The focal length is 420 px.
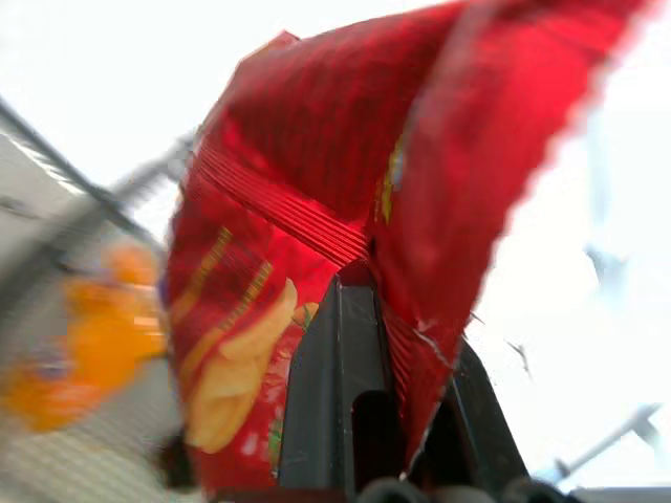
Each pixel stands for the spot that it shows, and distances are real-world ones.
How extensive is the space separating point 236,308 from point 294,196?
39 millimetres

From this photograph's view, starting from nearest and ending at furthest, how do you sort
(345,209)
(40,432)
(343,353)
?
(343,353) < (345,209) < (40,432)

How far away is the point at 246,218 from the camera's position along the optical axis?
5.07 inches

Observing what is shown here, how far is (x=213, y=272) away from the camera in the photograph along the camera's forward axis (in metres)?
0.134

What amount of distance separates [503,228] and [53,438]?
0.386 metres

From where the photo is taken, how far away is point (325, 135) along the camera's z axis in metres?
0.113

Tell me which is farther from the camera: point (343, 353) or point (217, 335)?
point (217, 335)

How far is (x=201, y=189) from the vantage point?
0.456 feet

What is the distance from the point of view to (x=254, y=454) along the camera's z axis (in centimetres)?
10.5

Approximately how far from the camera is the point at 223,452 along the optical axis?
0.114 m

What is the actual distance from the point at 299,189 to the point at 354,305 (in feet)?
0.190

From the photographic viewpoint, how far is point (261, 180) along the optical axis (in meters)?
0.128

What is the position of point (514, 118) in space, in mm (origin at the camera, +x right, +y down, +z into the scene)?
(41, -31, 94)

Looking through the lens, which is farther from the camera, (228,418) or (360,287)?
(228,418)

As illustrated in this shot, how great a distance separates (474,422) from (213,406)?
82mm

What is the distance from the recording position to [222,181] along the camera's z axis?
13.4 cm

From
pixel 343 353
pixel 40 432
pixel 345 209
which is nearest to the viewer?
pixel 343 353

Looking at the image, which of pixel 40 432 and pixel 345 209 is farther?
pixel 40 432

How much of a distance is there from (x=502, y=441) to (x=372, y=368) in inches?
0.87

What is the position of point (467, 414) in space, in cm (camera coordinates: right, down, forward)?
(2.0, 2.5, 6.3)

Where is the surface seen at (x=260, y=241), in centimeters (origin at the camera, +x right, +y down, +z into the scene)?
(-2.2, -0.3, 12.6)

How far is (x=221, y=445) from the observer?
0.115 metres

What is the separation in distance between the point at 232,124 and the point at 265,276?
0.051 metres
